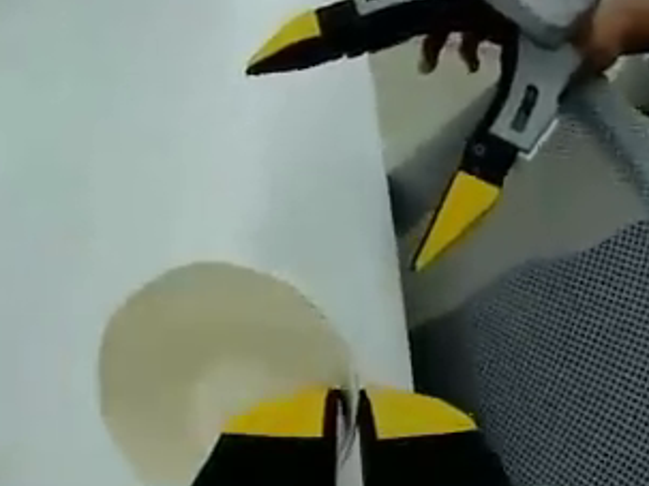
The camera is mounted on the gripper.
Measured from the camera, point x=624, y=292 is 8.4 inches away.
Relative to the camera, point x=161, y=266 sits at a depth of 10.9 inches.
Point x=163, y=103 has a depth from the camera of 13.9 inches.
